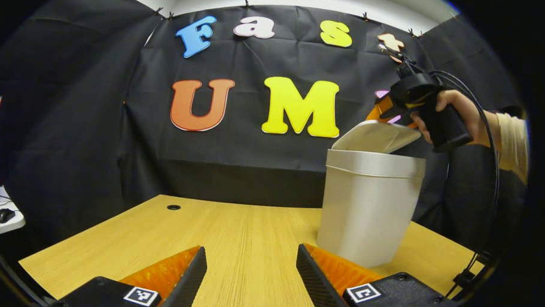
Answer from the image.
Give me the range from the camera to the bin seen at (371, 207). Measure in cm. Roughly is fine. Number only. 30
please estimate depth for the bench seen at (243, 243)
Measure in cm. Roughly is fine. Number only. 40
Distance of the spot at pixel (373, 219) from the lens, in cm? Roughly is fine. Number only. 30
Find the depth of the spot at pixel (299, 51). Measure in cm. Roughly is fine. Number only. 82
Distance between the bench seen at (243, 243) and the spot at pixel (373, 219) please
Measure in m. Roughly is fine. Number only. 0.30
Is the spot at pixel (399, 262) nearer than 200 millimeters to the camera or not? no
